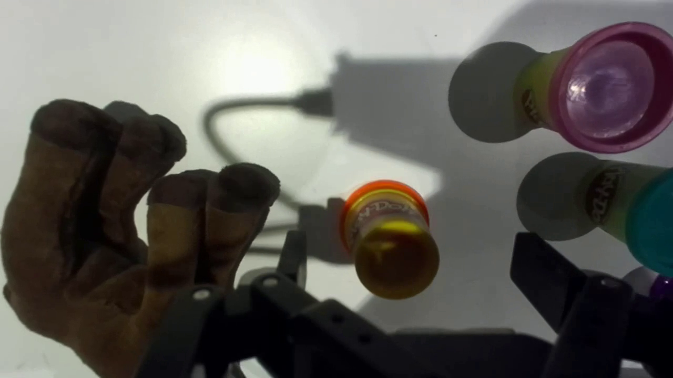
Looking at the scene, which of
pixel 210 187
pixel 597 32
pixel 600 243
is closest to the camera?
pixel 597 32

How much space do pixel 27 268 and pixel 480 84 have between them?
0.240 m

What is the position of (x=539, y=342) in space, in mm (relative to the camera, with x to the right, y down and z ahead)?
(49, 37, 93)

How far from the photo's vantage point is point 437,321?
0.242 metres

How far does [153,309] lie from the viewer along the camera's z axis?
18.1cm

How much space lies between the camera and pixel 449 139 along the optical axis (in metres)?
0.214

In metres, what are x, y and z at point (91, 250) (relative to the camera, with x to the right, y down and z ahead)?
(-0.126, 0.030, 0.198)

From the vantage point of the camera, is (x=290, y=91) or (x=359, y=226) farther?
(x=290, y=91)

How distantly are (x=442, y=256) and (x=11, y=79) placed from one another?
10.21 inches

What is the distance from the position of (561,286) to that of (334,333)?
8.4 cm

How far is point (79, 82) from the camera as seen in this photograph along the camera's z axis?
8.21 inches

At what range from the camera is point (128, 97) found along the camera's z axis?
210 mm

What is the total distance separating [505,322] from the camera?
0.242m

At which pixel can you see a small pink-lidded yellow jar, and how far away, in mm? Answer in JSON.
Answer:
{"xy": [610, 88], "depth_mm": 158}

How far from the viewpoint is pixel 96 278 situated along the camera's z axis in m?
0.192

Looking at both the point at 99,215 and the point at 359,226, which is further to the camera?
the point at 99,215

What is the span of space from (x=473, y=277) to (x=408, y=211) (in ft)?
0.276

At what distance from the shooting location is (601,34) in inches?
5.87

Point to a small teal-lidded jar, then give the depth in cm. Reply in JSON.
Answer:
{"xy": [656, 226], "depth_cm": 16.8}
